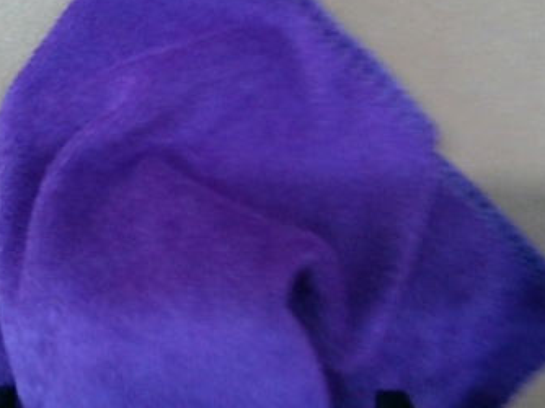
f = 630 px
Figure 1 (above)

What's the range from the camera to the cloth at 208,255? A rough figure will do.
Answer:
13 cm.
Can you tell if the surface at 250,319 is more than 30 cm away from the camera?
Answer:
No.
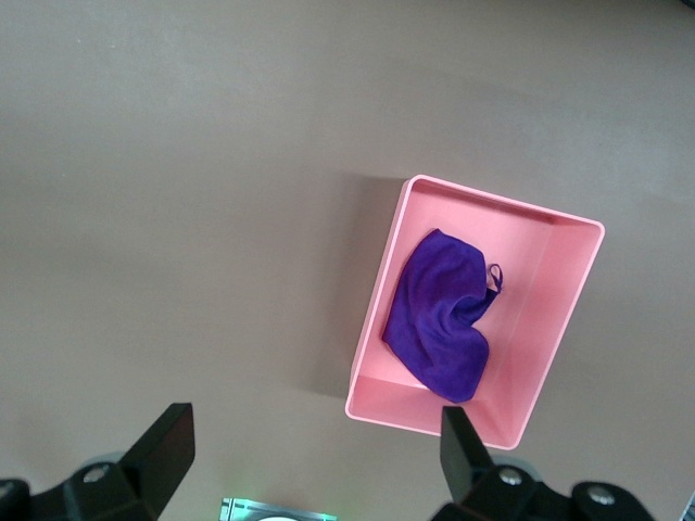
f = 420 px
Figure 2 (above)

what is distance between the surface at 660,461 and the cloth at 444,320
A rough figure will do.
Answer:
47 cm.
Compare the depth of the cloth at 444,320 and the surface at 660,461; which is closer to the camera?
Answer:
The cloth at 444,320.
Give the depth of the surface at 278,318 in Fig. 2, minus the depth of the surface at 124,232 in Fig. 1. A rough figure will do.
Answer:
48 cm.
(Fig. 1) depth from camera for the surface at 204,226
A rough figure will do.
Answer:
14 cm.
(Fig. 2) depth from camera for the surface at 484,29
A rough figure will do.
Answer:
52 cm.
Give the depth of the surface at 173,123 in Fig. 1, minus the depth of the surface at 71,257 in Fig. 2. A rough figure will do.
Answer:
-44 cm.
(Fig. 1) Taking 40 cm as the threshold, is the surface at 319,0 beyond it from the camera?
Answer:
No.
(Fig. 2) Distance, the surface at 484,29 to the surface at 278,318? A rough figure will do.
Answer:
47 cm.
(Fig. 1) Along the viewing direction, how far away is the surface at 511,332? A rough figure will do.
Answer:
17 cm.
